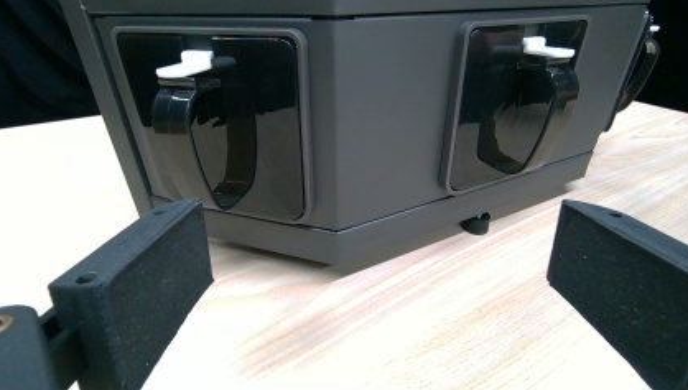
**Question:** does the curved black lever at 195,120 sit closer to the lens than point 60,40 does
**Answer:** Yes

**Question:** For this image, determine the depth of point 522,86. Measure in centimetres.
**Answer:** Around 14.4 centimetres

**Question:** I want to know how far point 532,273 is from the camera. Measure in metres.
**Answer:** Around 0.159 metres

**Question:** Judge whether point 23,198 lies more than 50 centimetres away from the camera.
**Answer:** No

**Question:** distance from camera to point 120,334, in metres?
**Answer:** Around 0.065 metres

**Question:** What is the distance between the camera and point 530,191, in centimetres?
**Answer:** Around 19.7 centimetres

